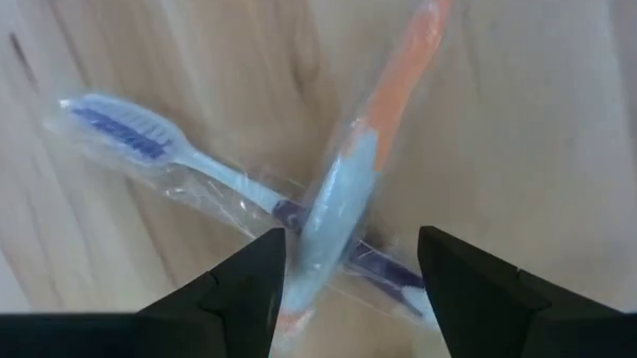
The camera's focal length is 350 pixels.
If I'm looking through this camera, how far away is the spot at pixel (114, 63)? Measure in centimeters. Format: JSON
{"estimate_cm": 11.1}

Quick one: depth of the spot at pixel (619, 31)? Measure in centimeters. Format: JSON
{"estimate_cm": 10.5}

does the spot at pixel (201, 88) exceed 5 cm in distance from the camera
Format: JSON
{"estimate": true}

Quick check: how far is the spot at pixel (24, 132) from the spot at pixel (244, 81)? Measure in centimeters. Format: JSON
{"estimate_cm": 7.7}

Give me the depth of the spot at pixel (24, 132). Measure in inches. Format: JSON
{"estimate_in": 4.6}

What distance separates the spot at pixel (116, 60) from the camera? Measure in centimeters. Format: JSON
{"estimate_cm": 11.1}

